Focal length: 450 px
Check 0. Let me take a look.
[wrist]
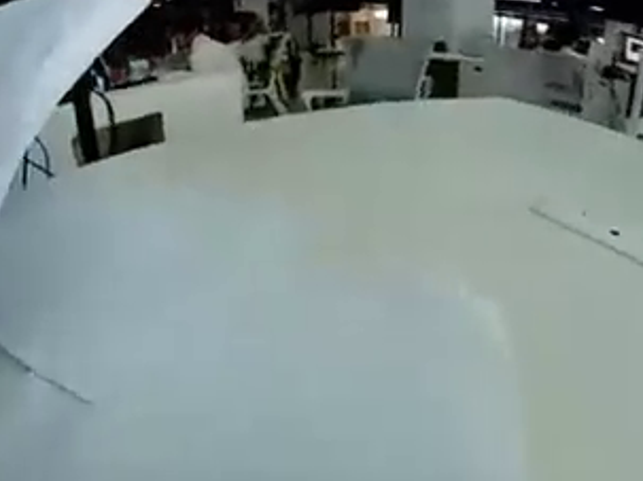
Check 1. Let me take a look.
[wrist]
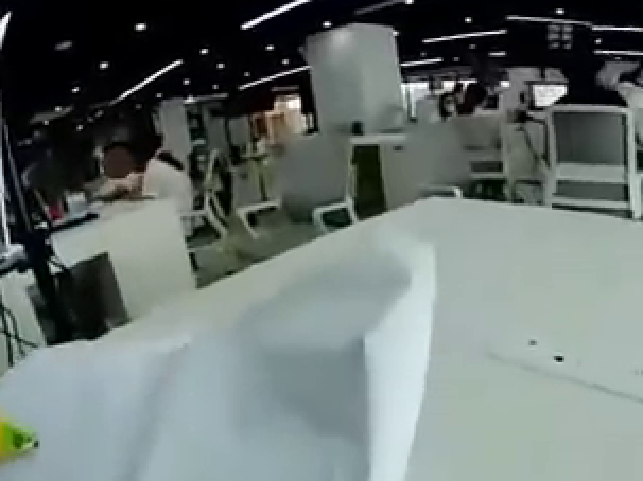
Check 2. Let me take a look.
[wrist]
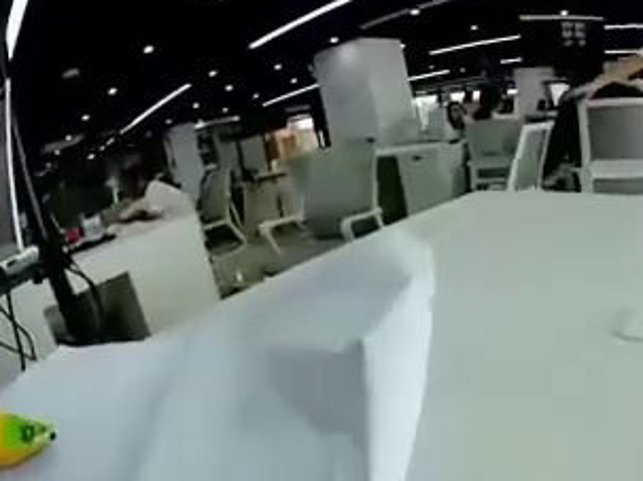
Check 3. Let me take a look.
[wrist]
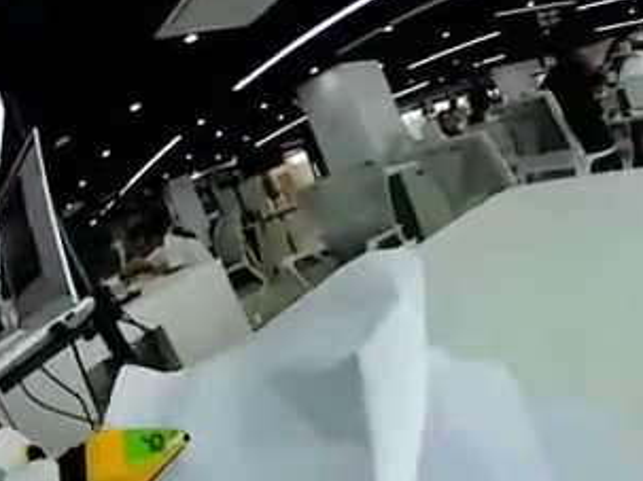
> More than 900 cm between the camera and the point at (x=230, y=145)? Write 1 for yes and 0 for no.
0
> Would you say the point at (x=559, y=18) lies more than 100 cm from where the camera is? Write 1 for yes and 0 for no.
1
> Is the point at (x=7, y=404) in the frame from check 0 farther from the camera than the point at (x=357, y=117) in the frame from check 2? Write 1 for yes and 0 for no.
0
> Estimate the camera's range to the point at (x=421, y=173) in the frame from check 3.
352.1 cm
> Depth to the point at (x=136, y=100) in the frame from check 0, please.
175.8 cm
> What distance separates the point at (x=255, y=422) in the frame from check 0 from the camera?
14.5 cm
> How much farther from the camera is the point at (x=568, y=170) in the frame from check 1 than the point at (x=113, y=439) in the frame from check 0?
178.1 cm
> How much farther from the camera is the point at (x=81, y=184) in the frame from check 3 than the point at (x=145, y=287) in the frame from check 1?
332.2 cm
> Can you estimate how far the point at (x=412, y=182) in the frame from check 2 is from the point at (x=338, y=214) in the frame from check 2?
141.5 cm
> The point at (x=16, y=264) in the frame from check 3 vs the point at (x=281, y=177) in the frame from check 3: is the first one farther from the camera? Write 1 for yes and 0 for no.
0
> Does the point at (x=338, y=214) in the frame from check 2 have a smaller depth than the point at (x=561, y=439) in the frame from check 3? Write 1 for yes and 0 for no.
0
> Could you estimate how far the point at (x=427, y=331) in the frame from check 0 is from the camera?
18.8 cm
